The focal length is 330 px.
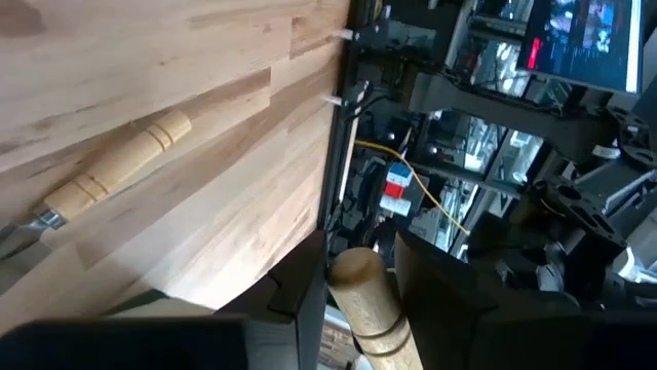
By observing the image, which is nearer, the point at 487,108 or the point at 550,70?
the point at 487,108

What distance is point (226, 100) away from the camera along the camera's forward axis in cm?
29.4

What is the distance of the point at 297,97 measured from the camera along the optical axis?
0.426 meters

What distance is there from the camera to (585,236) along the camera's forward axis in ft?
0.817

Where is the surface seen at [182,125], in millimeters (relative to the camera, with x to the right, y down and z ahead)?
(-101, -39, 219)

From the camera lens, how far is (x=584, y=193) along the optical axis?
0.273m

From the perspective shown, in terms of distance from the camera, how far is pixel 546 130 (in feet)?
1.506

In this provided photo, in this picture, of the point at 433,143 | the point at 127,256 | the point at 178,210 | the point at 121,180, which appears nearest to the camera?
the point at 121,180

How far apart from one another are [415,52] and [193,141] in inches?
15.21

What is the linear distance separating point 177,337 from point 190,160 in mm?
265

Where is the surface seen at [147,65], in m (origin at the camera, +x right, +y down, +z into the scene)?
(-0.118, -0.075, 0.207)

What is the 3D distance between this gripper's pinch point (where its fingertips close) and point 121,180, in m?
0.163

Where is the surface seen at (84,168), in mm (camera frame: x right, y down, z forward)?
(-145, -10, 189)

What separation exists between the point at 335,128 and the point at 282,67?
247mm

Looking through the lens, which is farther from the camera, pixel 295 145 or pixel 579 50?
pixel 579 50

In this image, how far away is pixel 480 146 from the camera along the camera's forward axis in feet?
11.446

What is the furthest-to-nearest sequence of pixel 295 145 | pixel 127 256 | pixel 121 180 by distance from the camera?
pixel 295 145 > pixel 127 256 > pixel 121 180

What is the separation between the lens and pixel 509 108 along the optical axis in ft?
1.561

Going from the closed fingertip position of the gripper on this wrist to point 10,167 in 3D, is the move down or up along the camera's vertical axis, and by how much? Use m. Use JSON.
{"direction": "up", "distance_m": 0.027}

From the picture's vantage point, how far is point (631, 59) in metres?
0.939

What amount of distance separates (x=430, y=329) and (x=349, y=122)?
57.4 centimetres

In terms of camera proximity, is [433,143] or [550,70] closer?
[550,70]

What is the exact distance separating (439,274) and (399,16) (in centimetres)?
102.2

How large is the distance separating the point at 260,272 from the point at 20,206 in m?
0.372

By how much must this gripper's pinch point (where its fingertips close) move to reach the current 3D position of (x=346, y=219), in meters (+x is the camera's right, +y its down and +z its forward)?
(0.123, 0.388, 3.783)

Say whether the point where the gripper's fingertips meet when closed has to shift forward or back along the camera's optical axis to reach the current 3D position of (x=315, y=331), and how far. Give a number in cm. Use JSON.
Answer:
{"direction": "back", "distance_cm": 3.0}

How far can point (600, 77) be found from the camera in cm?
91.5
